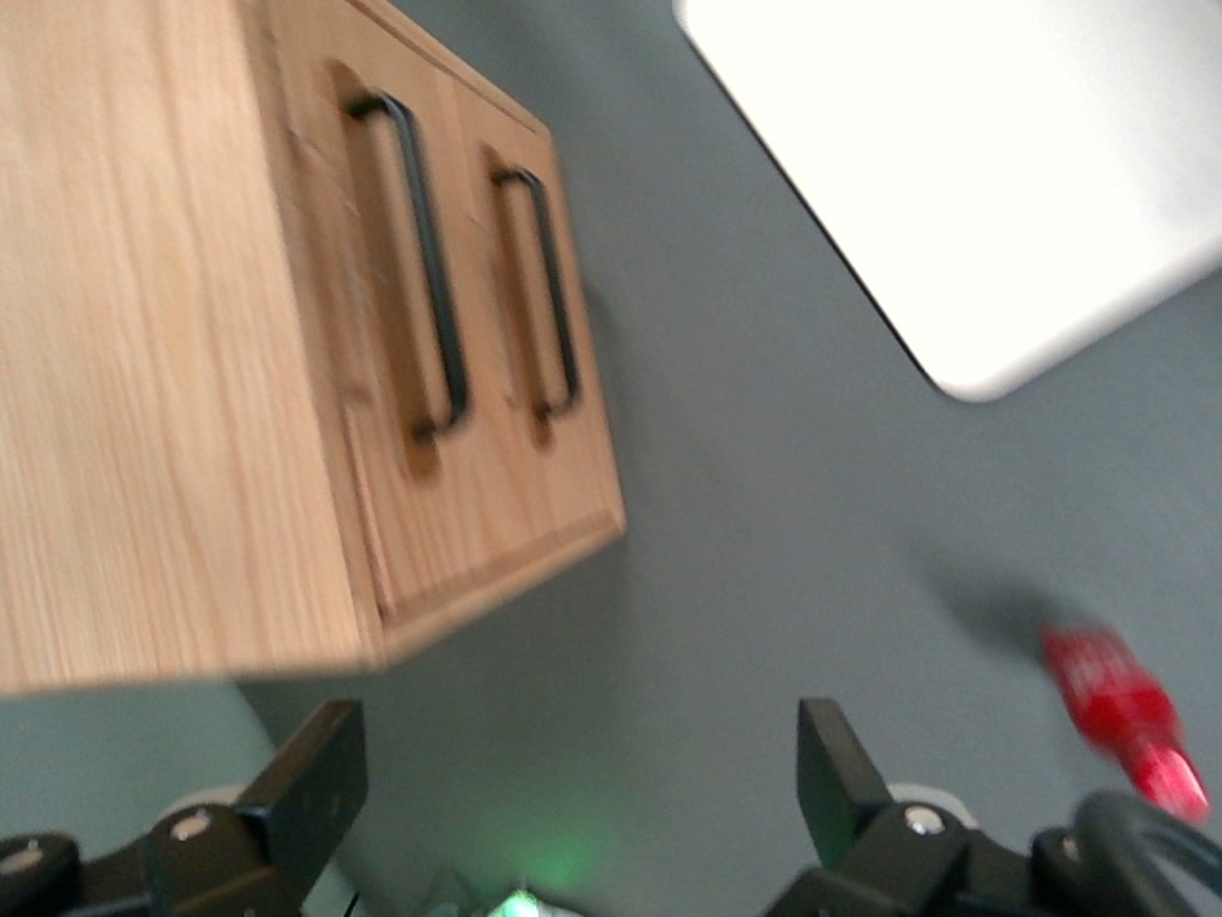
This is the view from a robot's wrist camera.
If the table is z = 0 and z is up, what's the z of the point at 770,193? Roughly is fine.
It's 0 mm up.
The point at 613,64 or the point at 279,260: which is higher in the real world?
The point at 279,260 is higher.
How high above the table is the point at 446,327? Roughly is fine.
It's 270 mm up.
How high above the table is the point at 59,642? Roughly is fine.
Its height is 340 mm.
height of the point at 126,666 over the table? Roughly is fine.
Its height is 340 mm.
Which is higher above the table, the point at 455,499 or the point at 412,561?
The point at 412,561 is higher.
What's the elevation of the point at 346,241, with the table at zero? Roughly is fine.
It's 301 mm up.
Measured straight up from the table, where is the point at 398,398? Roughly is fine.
Its height is 287 mm.
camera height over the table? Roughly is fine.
The camera is at 575 mm.
